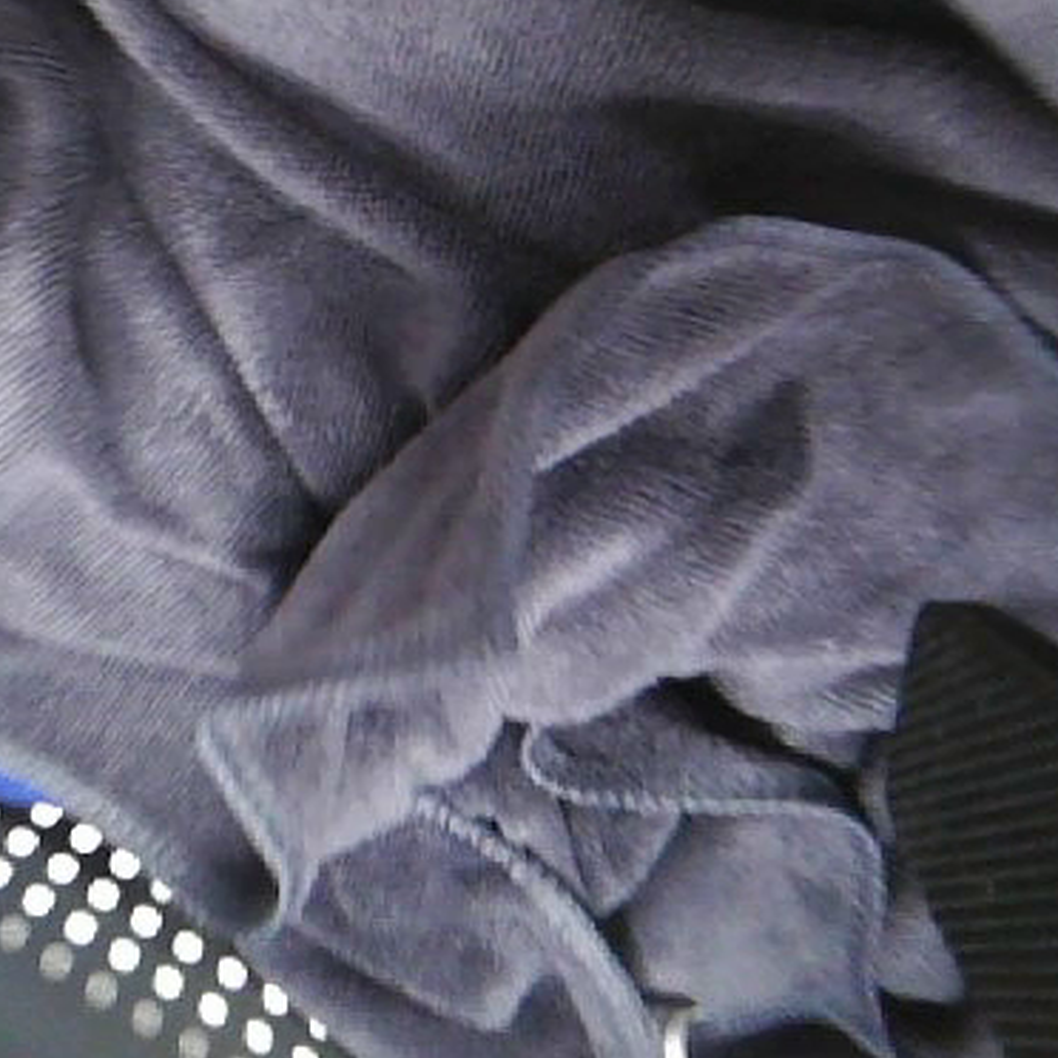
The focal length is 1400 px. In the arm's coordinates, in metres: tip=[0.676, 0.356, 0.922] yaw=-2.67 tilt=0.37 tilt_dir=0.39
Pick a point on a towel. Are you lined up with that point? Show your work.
Towel: at (436, 291)
Where the gripper would land: (526, 430)
Offset right in the image ~ -0.023 m
Offset up in the image ~ 0.005 m
Image right, in the arm's axes = (cos(yaw), sin(yaw)) = (cos(-2.67), sin(-2.67)) = (-0.891, -0.454)
Image up, in the arm's axes = (-sin(yaw), cos(yaw)) = (0.454, -0.891)
Move = offset right * image right + offset up * image up = -0.023 * (-0.891, -0.454) + 0.005 * (0.454, -0.891) = (0.023, 0.006) m
Goal = tip + move = (0.676, 0.356) + (0.023, 0.006) = (0.699, 0.362) m
Distance to move = sqrt(0.023**2 + 0.006**2) = 0.024 m
Lined up (within 0.02 m)? 0.024 >= 0.02, so no
